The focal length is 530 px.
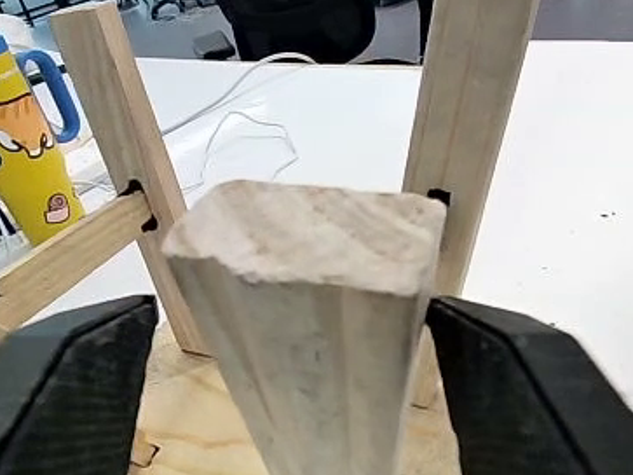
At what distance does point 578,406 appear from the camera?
0.200 feet

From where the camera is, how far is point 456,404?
9.2 cm

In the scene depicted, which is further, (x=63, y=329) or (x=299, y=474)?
(x=299, y=474)

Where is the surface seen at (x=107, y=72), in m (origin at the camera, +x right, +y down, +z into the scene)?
(-0.104, -0.082, 0.264)

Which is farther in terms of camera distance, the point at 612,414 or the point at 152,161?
the point at 152,161

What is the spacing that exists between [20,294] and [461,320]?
192mm

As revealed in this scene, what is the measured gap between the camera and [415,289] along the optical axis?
0.079 meters

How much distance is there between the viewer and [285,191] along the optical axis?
0.334 feet

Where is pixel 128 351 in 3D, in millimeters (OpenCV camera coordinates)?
(-31, 19, 85)

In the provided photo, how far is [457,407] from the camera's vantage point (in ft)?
0.300

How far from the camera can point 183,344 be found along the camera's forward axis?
311mm

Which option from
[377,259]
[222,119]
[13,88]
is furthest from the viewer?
[222,119]

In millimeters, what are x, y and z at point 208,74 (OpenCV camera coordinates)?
(-209, -312, 1030)

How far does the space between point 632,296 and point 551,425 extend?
0.348 m

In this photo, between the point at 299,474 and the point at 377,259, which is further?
the point at 299,474

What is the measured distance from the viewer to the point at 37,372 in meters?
0.061

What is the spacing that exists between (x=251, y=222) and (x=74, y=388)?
0.141 feet

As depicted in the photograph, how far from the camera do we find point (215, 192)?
10.6cm

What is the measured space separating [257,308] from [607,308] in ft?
1.078

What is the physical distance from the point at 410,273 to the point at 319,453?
0.068 m

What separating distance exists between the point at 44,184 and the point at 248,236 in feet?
1.713

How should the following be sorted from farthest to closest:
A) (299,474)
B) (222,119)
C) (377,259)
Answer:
(222,119)
(299,474)
(377,259)

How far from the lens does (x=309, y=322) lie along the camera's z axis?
0.090m
